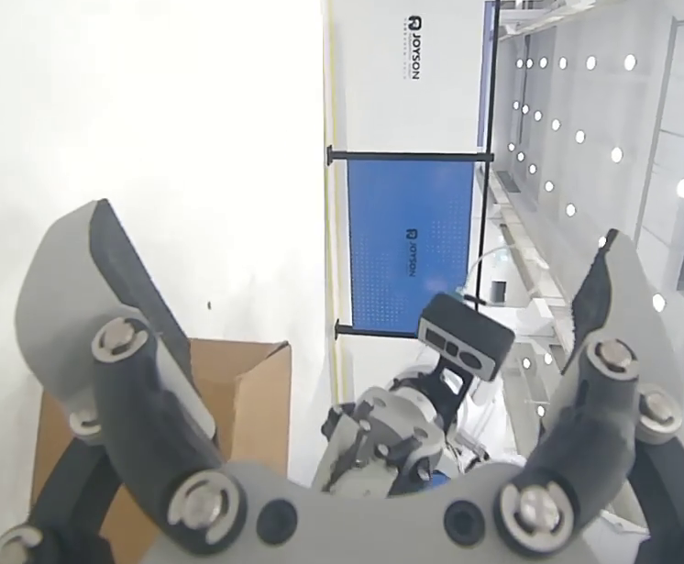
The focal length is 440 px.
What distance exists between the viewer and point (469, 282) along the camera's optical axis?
336.7 cm

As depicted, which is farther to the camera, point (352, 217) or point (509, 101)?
point (509, 101)

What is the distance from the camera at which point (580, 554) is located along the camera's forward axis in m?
0.057

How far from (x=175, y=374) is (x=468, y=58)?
2956 mm

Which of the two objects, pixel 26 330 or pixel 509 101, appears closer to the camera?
pixel 26 330

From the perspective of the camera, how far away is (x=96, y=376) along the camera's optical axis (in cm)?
7.6

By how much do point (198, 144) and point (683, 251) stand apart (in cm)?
627.5

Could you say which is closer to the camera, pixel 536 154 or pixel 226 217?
pixel 226 217

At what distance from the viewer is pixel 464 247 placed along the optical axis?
318.0cm

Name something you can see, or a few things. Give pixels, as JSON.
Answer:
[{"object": "carton", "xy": [248, 401]}]

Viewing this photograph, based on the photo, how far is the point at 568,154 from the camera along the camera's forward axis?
6.500 metres

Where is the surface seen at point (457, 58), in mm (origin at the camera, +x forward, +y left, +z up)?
(2555, -724, 1406)

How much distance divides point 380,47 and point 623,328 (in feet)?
9.705

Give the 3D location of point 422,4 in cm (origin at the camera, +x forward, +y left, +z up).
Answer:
(245.0, -48.7, 170.6)

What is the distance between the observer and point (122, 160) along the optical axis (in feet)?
0.704

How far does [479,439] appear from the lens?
0.426 meters

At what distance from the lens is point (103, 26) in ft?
0.612
